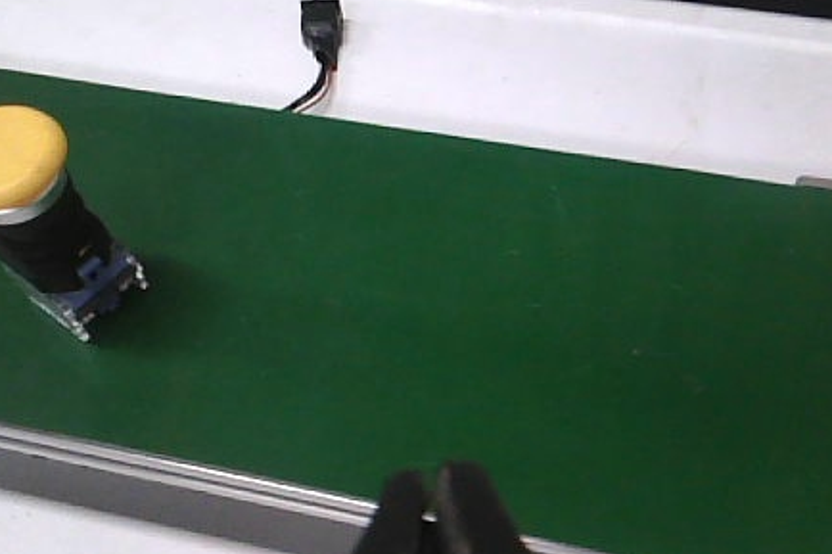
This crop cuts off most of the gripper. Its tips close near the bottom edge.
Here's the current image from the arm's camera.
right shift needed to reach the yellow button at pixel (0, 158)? No
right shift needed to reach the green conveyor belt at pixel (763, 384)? Yes
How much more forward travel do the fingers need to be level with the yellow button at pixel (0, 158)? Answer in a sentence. The remaining forward travel before the fingers are even with the yellow button at pixel (0, 158) is 153 mm.
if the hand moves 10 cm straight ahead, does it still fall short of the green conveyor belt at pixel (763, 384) Yes
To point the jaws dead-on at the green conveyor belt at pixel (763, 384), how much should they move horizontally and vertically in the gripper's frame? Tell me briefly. It's 100 mm right and 63 mm down.
